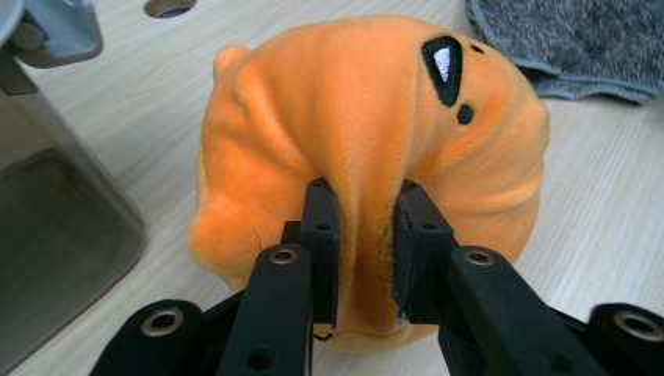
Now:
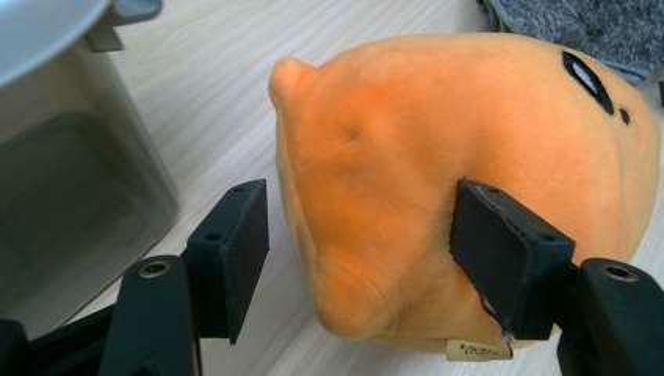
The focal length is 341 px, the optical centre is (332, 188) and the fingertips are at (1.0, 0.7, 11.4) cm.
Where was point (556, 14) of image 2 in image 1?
[549, 33]
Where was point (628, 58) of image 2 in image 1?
[634, 75]
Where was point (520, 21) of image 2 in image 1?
[507, 41]
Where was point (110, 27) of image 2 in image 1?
[20, 70]
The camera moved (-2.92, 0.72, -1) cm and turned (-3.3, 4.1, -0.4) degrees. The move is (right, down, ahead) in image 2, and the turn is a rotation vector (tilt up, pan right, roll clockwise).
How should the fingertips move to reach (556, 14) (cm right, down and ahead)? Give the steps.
In image 1: (549, 33)
Lens distortion: small
Corrected for the turn = (549, 33) rotated by (3.3, -4.1, 0.4) degrees = (523, 17)
Shift in x = 523 - 556 = -33 px
Pixels from centre = 523 - 332 = 191 px
Depth = (focal length · move right - pixels from centre · move ahead) / shift = (341 · (-2.92) - 191 · (-1)) / (-33) = (-995.72 - (-191)) / (-33) = -804.72 / (-33) = 24.4 cm
Right of the camera ≈ 16.3 cm
Down from the camera ≈ -12.6 cm
From the fingertips = (right, down, depth) - fingertips = (16.3, -12.6, 24.4) - (1.0, 0.7, 11.4) = (15.3, -13.3, 13.0) cm
Between the fingers? no
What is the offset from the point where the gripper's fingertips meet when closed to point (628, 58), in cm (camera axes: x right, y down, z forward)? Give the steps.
In image 1: (634, 75)
Lens distortion: small
Corrected for the turn = (634, 75) rotated by (3.3, -4.1, 0.4) degrees = (599, 62)
Shift in x = 599 - 628 = -29 px
Pixels from centre = 599 - 332 = 267 px
Depth = (focal length · move right - pixels from centre · move ahead) / shift = (341 · (-2.92) - 267 · (-1)) / (-29) = (-995.72 - (-267)) / (-29) = -728.72 / (-29) = 25.1 cm
Right of the camera ≈ 22.0 cm
Down from the camera ≈ -9.6 cm
From the fingertips = (right, down, depth) - fingertips = (22.0, -9.6, 25.1) - (1.0, 0.7, 11.4) = (21.0, -10.3, 13.7) cm
Between the fingers? no
